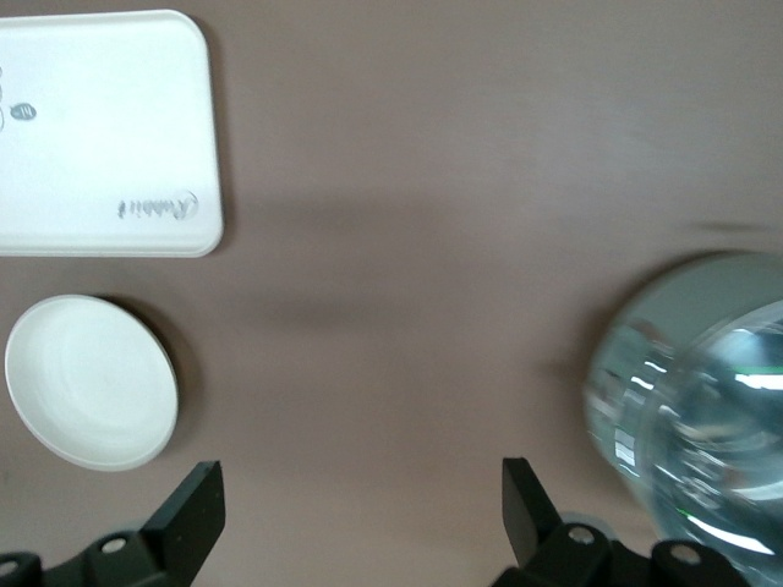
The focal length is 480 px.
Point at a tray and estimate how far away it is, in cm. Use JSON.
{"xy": [105, 135], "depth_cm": 44.7}
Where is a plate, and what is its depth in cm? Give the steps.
Pixel: (92, 382)
Edge pixels: (24, 315), (160, 451)
Apparent span = √((160 − 24)² + (451 − 315)²) = 192 px
True span ≈ 20.2 cm
Distance = focal length × true span / apparent span = 480 × 20.2 / 192 = 50.5 cm
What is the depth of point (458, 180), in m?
0.419
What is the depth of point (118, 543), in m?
0.103
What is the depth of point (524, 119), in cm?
39.9
